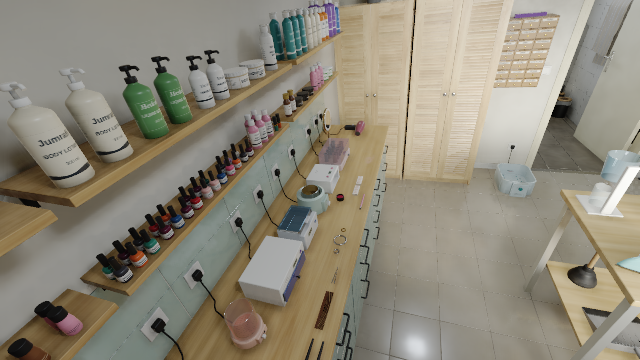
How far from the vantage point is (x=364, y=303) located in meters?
2.01

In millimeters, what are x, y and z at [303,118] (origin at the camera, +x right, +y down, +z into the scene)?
(-127, -473, 2097)

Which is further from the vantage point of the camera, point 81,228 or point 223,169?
point 223,169

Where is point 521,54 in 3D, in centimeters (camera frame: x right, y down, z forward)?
(177.0, -110.2, 239.3)

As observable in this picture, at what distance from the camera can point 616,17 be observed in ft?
10.33

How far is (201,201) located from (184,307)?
1.607 ft

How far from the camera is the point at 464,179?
297.1cm

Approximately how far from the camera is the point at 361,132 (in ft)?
7.77

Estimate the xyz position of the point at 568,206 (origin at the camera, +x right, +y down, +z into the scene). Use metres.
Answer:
(1.328, 0.142, 1.456)

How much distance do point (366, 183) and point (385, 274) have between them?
2.865ft

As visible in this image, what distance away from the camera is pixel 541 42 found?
7.567ft

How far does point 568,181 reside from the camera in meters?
2.89

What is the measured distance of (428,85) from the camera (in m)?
2.56

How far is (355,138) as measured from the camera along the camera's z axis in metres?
2.35

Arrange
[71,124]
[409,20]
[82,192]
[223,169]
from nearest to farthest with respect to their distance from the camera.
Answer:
[82,192], [71,124], [223,169], [409,20]

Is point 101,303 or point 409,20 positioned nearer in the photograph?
point 101,303

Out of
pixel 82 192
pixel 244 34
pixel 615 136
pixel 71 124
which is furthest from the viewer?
pixel 615 136

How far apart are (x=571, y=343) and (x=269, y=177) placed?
6.875 feet

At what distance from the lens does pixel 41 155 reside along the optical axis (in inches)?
18.51

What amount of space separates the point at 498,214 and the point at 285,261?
7.682ft

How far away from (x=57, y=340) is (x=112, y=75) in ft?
2.16

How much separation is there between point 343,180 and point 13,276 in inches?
59.53

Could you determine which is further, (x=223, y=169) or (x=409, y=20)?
(x=409, y=20)
